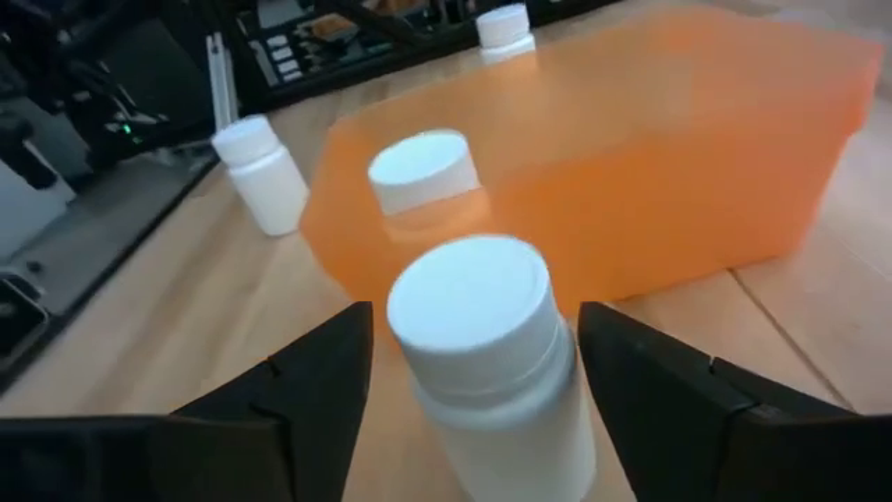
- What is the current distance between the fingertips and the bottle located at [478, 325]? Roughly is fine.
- approx. 2 cm
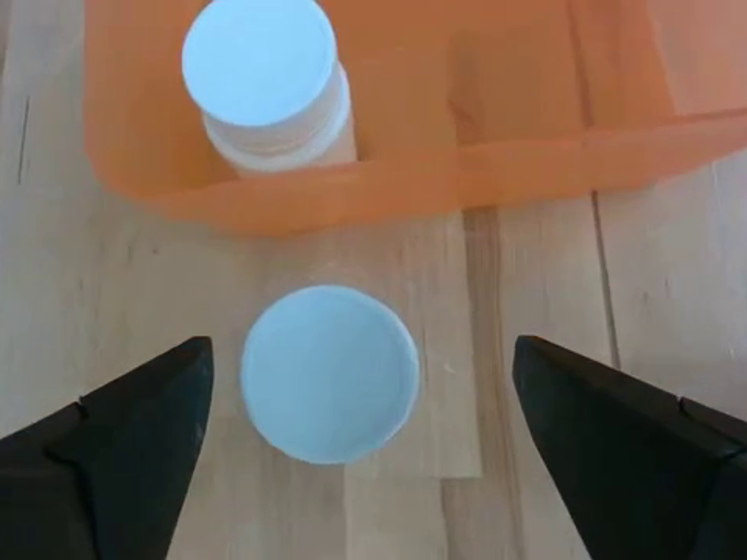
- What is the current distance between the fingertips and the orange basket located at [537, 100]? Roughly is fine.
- approx. 13 cm
